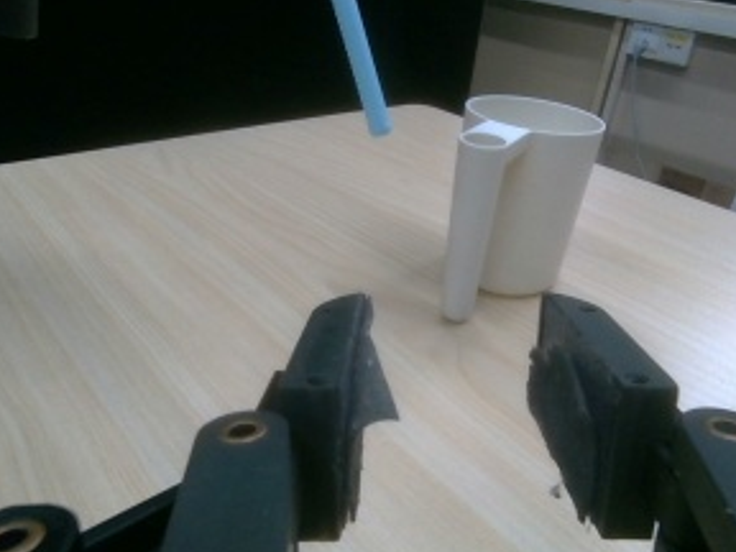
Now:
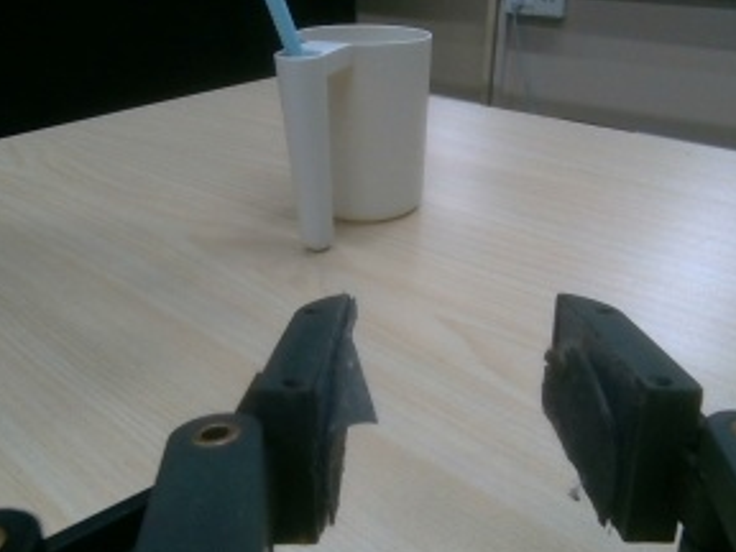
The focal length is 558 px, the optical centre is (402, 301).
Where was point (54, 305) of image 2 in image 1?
[207, 340]
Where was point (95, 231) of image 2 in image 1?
[241, 260]
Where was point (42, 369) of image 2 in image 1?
[199, 412]
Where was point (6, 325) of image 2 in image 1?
[164, 355]
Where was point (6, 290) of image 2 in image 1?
[163, 314]
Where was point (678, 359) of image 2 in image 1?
out of view
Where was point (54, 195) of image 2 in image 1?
[202, 213]
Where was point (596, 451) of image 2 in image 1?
on the gripper
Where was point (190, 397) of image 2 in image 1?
hidden
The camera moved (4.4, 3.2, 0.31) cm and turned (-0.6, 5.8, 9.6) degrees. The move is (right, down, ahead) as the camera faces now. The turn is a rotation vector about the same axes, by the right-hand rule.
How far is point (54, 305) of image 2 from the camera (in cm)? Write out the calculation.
Match in image 1: (207, 340)
Lens distortion: small
Without the rotation = (207, 340) rotated by (0.6, -5.8, -9.6) degrees = (151, 374)
Shift in x = 151 - 54 = 97 px
Pixels from centre = 151 - 402 = -251 px
Depth = (focal length * move right - pixels from centre * move ahead) / shift = (558 * 4.4 - (-251) * 0.31) / 97 = (2455.2 - (-77.81)) / 97 = 2533.01 / 97 = 26.1 cm
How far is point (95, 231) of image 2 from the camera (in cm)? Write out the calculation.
Match in image 1: (241, 260)
Lens distortion: small
Without the rotation = (241, 260) rotated by (0.6, -5.8, -9.6) degrees = (173, 286)
Shift in x = 173 - 95 = 78 px
Pixels from centre = 173 - 402 = -229 px
Depth = (focal length * move right - pixels from centre * move ahead) / shift = (558 * 4.4 - (-229) * 0.31) / 78 = (2455.2 - (-70.99)) / 78 = 2526.19 / 78 = 32.4 cm
